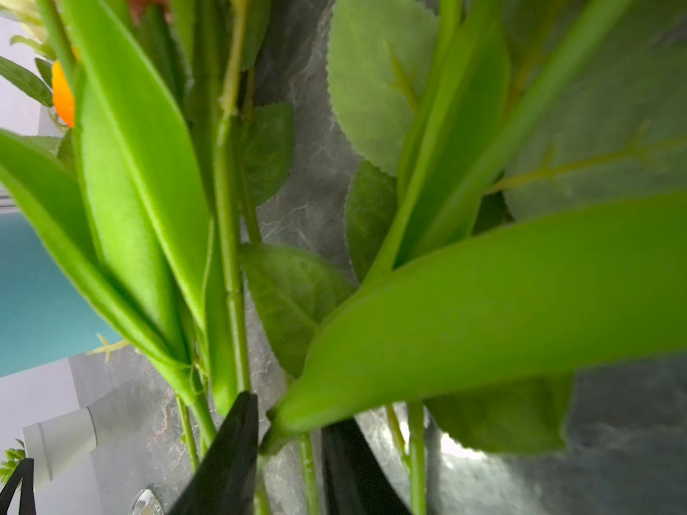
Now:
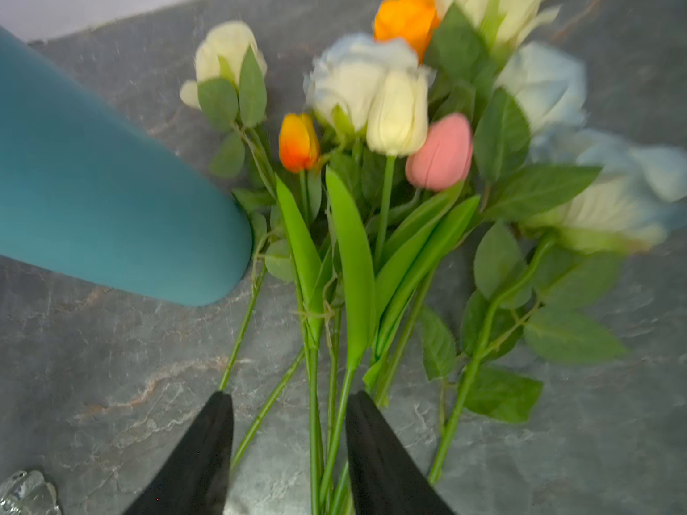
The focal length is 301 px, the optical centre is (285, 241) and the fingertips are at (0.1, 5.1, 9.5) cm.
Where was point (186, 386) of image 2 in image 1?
[178, 409]
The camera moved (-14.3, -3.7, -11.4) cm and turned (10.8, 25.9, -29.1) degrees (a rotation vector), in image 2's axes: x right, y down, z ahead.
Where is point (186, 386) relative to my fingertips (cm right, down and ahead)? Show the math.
Same point in image 1: (178, 409)
Lens distortion: small
Corrected for the turn = (178, 409) rotated by (-10.8, -25.9, 29.1) degrees = (-208, 424)
Disparity in x = -208 - 186 = -394 px
Pixels from centre = -208 - 285 = -493 px
Depth = (focal length · move right - pixels from centre · move ahead) / disparity = (301 · (-14.3) - (-493) · (-11.4)) / (-394) = (-4304.3 - 5620.2) / (-394) = -9924.5 / (-394) = 25.2 cm
Right of the camera ≈ -8.3 cm
Down from the camera ≈ 11.4 cm
From the fingertips = (right, down, depth) - fingertips = (-8.3, 11.4, 25.2) - (0.1, 5.1, 9.5) = (-8.4, 6.3, 15.7) cm
Between the fingers? no
